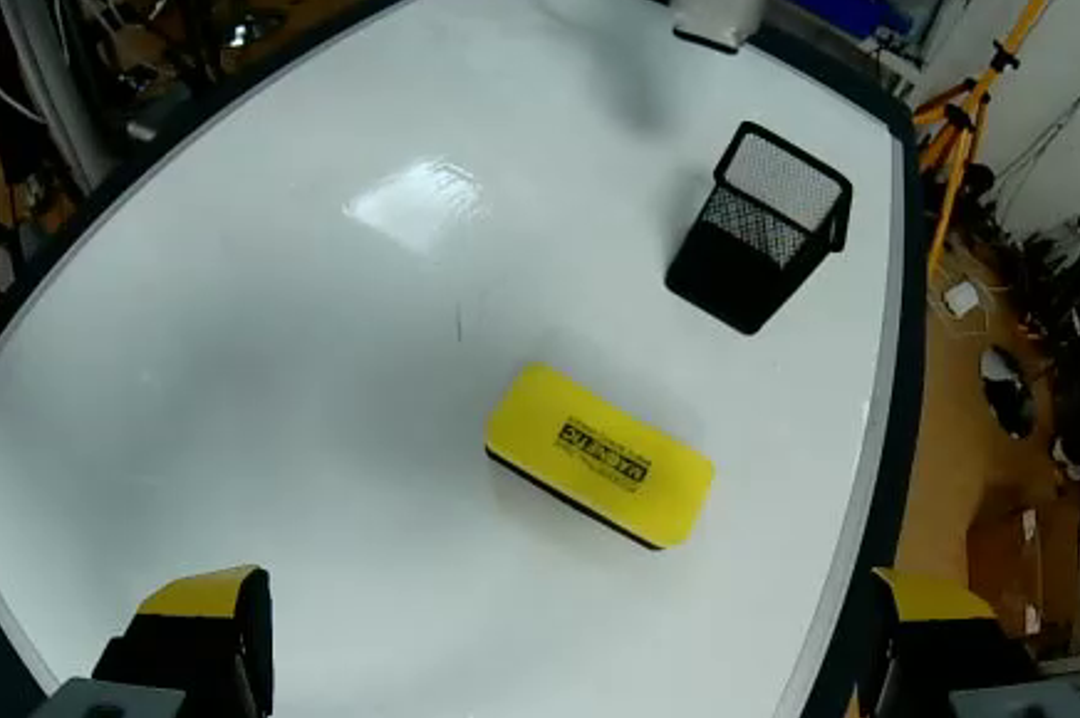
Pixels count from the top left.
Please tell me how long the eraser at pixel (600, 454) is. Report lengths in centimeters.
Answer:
~11.1 centimeters
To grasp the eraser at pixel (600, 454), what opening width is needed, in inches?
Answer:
~2.0 inches
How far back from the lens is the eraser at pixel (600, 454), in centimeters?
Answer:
~24.3 centimeters
